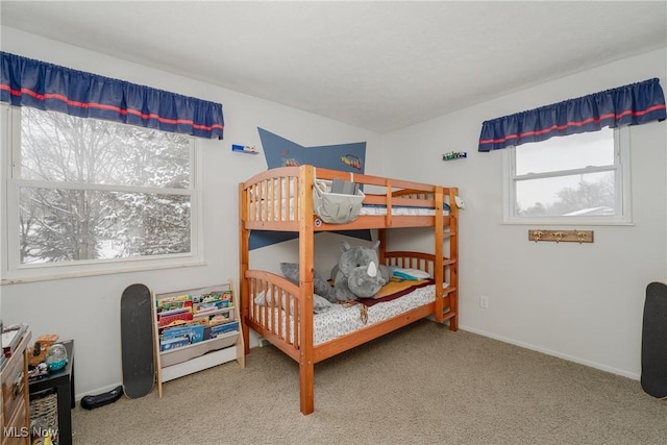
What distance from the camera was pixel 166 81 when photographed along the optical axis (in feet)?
7.86

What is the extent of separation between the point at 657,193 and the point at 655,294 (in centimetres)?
76

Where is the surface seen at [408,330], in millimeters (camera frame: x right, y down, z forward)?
(862, 1255, 3225)

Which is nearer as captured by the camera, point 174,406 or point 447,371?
point 174,406

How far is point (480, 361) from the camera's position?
2514 mm

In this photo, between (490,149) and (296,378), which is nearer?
(296,378)

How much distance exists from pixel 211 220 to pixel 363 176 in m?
1.48

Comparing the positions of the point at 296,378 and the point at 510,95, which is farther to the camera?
the point at 510,95

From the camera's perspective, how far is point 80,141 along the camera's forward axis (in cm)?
210

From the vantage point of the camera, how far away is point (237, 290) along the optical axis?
8.96 ft

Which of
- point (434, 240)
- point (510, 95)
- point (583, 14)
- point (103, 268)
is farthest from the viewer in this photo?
point (434, 240)

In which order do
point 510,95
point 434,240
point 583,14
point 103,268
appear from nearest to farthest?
point 583,14 < point 103,268 < point 510,95 < point 434,240

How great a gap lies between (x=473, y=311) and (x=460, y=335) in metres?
0.31

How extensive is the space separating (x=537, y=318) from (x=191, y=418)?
305 cm

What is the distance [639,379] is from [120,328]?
4.04 metres

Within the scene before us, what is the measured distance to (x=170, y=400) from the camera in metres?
2.00

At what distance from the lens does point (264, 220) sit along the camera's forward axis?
233cm

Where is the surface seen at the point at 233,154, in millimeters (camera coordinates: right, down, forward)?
(-978, -666, 2738)

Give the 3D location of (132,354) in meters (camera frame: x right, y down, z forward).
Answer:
(-1.50, 0.99, 2.08)

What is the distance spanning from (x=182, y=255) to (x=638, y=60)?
4056 mm

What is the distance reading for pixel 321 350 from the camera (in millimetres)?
1980

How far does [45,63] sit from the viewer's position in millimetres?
1900

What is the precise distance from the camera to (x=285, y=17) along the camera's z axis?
1.75 metres
